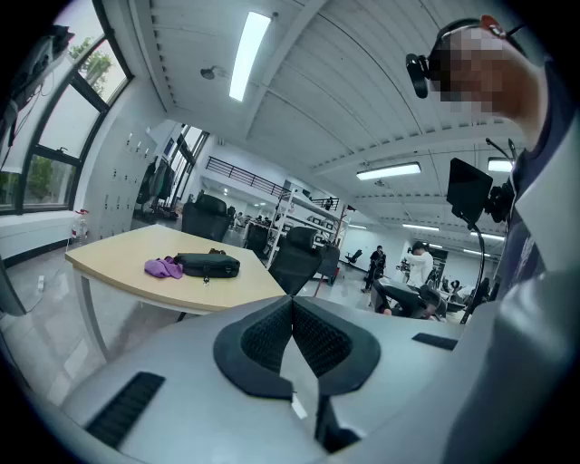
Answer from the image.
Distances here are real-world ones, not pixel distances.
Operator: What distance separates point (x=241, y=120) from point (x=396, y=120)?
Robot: 262 centimetres
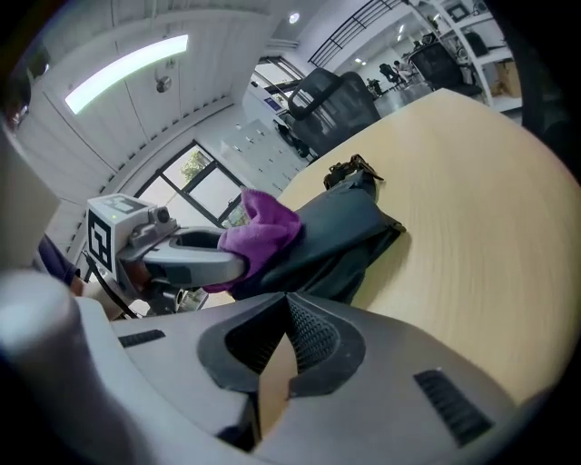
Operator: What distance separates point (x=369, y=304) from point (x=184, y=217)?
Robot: 282 centimetres
